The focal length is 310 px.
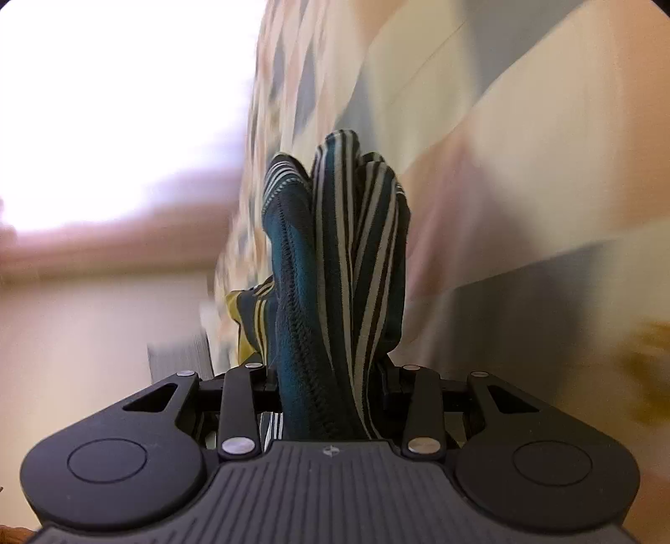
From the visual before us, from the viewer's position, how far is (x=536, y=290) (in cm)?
16.4

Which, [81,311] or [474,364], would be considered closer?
[474,364]

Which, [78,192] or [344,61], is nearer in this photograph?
[344,61]

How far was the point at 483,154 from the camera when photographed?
0.193 meters

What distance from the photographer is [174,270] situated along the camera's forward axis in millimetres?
2079

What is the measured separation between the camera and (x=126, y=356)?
1.570 meters

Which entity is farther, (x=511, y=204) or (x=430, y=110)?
(x=430, y=110)

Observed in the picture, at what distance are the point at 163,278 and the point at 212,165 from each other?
2.903 ft

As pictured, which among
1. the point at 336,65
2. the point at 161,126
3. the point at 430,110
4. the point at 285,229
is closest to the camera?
the point at 285,229

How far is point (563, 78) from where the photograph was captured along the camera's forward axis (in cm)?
11.7

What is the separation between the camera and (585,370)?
0.130 metres

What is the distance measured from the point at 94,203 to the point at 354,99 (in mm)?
1993

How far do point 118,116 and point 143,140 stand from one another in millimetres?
222

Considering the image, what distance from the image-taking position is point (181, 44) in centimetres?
108.5

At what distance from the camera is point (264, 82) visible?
0.787 meters

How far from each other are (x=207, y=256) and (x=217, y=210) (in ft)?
1.279

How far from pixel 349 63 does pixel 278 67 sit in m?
0.520

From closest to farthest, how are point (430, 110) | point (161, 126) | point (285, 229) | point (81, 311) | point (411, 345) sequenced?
1. point (285, 229)
2. point (430, 110)
3. point (411, 345)
4. point (161, 126)
5. point (81, 311)

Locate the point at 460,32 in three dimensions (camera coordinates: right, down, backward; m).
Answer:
(0.098, -0.198, -0.169)

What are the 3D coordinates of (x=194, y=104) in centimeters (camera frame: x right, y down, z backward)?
(-74.9, -98.1, -136.3)

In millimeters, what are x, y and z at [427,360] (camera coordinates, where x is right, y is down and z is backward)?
(82, 65, -266)

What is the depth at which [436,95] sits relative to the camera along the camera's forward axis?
0.710 ft

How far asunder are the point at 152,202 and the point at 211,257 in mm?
613
